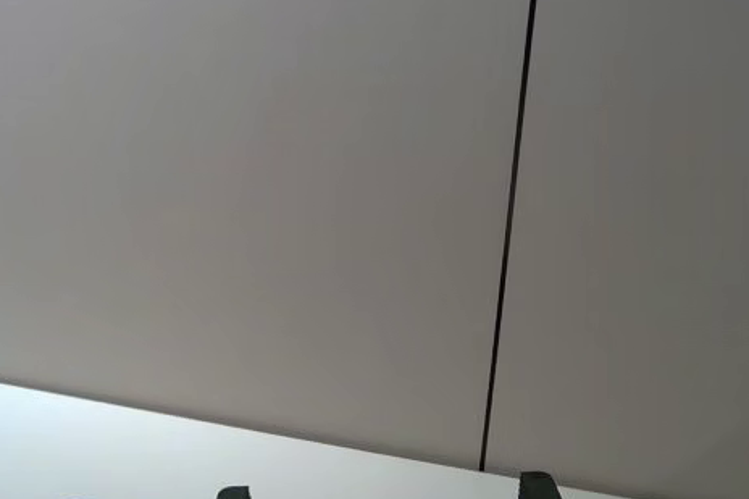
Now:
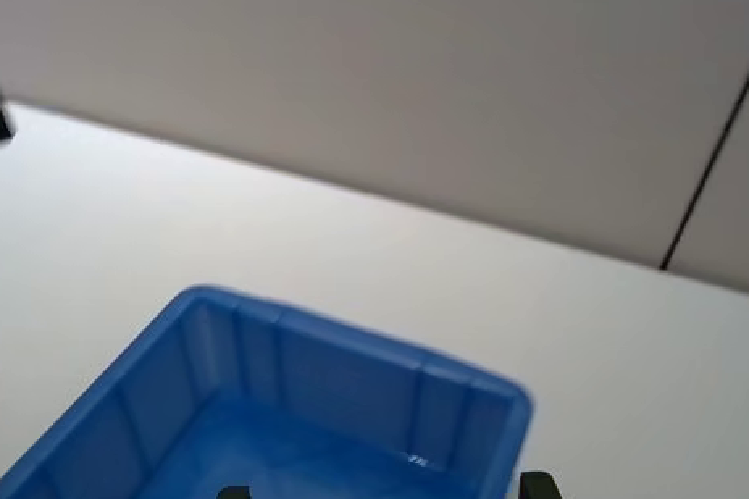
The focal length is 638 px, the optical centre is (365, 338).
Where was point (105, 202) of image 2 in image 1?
[12, 449]
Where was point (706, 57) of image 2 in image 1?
[463, 309]
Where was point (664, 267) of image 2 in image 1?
[480, 469]
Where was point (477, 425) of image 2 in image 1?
out of view
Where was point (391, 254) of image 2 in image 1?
[253, 474]
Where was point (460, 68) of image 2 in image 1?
[298, 327]
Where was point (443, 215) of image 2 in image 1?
[301, 440]
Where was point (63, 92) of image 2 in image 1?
out of view
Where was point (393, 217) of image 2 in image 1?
[259, 444]
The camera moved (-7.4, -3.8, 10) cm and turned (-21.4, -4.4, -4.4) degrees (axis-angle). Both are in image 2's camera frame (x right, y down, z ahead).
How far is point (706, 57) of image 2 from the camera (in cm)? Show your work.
Match in image 1: (463, 309)
Lens distortion: small
Without the rotation = (463, 309) rotated by (21.4, 4.4, 4.4) degrees = (538, 62)
Shift in x = 538 − 706 = -168 px
Pixels from centre = 538 − 365 = 173 px
Depth = (focal length × move right − pixels from centre × move ahead) ÷ shift = (638 × (-7.4) − 173 × 10) ÷ (-168) = (-4721.2 − 1730) ÷ (-168) = -6451.2 ÷ (-168) = 38.4 cm
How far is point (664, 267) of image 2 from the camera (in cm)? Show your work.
Match in image 1: (480, 469)
Lens distortion: small
Without the rotation = (480, 469) rotated by (21.4, 4.4, 4.4) degrees = (529, 239)
Shift in x = 529 − 664 = -135 px
Pixels from centre = 529 − 365 = 164 px
Depth = (focal length × move right − pixels from centre × move ahead) ÷ shift = (638 × (-7.4) − 164 × 10) ÷ (-135) = (-4721.2 − 1640) ÷ (-135) = -6361.2 ÷ (-135) = 47.1 cm
